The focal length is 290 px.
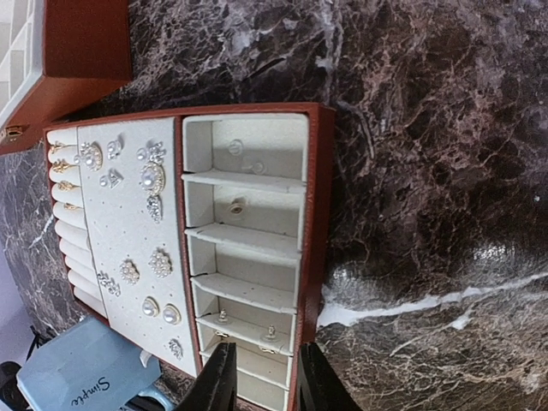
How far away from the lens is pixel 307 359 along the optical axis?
7.9 cm

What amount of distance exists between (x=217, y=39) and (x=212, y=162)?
0.194 feet

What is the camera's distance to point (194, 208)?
12.6 cm

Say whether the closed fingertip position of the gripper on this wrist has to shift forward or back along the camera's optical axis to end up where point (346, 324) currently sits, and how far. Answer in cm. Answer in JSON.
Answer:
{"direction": "forward", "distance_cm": 3.3}

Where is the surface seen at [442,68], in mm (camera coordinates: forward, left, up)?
(85, -64, 50)

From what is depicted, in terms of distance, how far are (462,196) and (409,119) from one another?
35 millimetres

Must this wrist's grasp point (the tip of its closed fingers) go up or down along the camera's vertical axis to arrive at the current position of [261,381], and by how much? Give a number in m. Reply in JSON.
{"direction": "down", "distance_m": 0.040}

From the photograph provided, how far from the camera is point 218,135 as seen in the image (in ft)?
0.41

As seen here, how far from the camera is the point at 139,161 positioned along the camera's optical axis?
0.420 ft

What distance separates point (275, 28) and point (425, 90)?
6.6cm

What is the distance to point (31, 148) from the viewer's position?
0.25m

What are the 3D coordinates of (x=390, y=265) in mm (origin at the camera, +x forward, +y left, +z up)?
(111, -51, -24)

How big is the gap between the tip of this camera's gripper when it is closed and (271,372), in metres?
0.05

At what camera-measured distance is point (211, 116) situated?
0.355 ft

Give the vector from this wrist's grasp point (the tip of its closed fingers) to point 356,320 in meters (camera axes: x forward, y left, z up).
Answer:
(0.030, -0.041, -0.001)

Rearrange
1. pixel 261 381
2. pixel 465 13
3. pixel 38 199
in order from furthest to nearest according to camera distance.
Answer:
1. pixel 38 199
2. pixel 261 381
3. pixel 465 13

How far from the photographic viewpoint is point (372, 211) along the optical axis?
0.11 meters

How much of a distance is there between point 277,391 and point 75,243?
0.17 m

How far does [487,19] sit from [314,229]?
10.5 cm

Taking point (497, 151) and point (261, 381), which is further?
point (261, 381)

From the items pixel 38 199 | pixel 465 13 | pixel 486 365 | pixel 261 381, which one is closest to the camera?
pixel 465 13

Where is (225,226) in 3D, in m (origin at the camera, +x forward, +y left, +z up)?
(0.131, 0.018, -0.009)

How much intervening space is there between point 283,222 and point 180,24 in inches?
4.51

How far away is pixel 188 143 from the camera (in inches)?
4.59

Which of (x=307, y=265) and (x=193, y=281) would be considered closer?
(x=307, y=265)

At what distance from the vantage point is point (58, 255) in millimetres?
265

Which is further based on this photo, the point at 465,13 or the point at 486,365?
the point at 486,365
